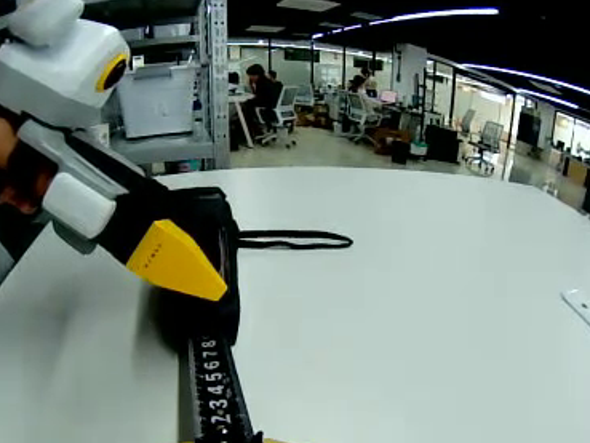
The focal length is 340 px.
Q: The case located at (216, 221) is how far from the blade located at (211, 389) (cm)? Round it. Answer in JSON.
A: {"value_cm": 9}
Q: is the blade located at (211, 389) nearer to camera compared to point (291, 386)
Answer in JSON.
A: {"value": true}
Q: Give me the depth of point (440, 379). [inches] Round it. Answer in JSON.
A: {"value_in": 7}
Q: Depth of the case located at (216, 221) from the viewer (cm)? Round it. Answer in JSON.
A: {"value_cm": 19}
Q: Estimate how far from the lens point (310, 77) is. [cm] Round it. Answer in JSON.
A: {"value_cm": 599}
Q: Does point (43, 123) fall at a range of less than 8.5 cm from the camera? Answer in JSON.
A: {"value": false}
